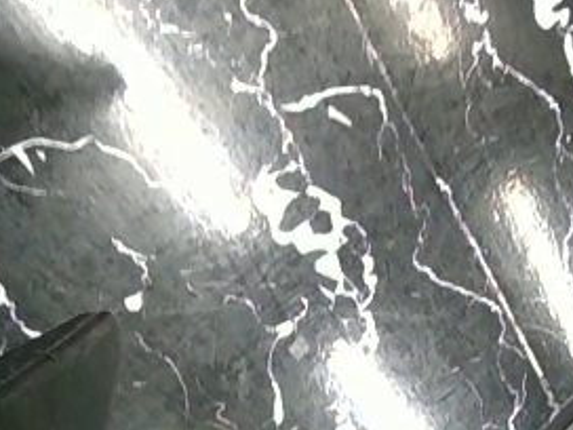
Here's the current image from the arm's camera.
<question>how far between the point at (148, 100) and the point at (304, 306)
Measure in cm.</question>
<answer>9.5 centimeters.</answer>
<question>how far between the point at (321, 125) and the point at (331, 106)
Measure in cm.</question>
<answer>0.7 centimeters.</answer>
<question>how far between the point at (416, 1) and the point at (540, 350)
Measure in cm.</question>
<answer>17.5 centimeters.</answer>
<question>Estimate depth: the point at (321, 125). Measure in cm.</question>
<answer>27.9 centimeters.</answer>
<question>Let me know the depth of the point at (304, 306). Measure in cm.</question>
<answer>29.8 centimeters.</answer>
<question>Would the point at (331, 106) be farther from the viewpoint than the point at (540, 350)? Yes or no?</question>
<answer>No.</answer>
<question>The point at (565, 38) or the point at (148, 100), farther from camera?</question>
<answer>The point at (565, 38).</answer>
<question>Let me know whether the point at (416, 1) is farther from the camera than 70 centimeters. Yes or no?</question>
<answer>No.</answer>
